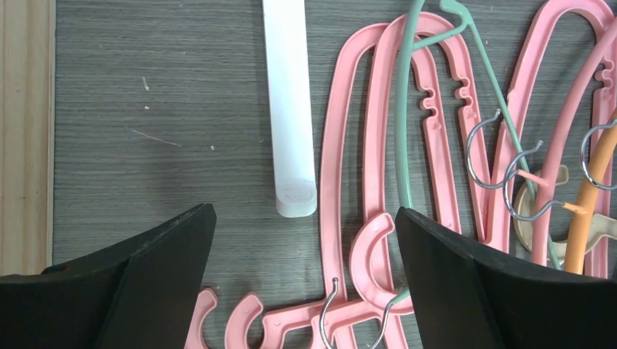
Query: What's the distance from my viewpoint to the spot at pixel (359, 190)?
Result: Roughly 24.6 cm
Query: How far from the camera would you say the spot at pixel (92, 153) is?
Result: Roughly 22.6 cm
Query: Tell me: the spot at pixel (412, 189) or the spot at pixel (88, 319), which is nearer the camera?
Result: The spot at pixel (88, 319)
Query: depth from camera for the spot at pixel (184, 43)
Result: Roughly 22.8 cm
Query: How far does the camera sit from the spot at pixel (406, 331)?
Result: Roughly 25.4 cm
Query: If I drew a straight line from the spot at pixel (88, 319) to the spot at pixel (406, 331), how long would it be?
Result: Roughly 24.6 cm
